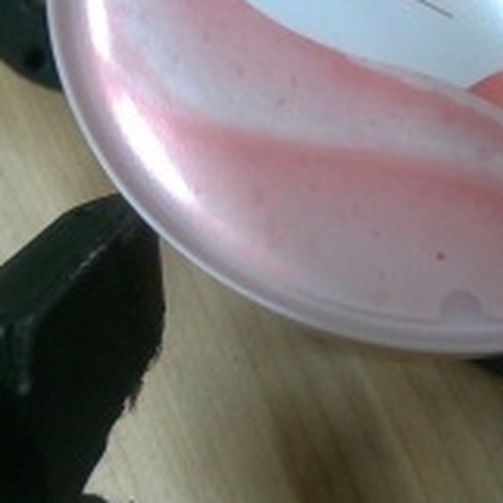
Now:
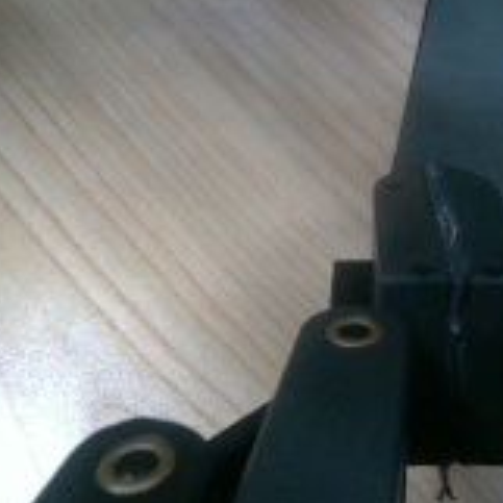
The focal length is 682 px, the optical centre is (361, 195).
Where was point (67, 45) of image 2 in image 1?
out of view
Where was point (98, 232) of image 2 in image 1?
out of view
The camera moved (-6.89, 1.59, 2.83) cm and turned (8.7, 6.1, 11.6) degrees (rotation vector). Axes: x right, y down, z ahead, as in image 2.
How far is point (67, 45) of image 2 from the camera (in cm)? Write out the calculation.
In image 1: out of view, so can't triangulate
Depth ≈ 13.4 cm
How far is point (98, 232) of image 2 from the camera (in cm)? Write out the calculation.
In image 1: out of view, so can't triangulate
Depth ≈ 11.5 cm
